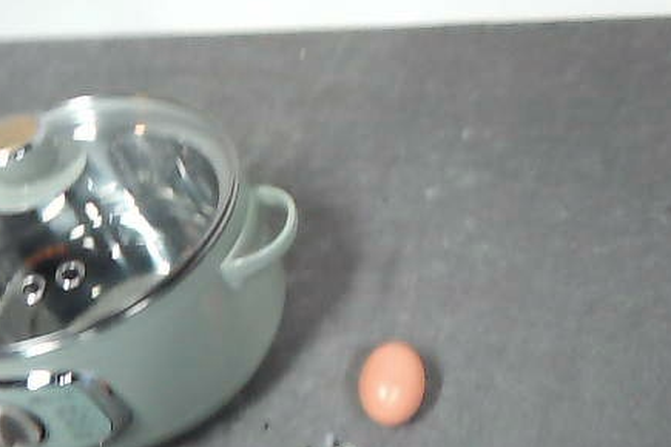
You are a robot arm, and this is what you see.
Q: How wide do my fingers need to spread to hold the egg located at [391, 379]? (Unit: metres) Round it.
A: 0.04 m
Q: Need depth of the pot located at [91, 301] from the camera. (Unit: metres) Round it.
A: 0.53 m
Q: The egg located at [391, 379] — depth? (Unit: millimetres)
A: 436 mm
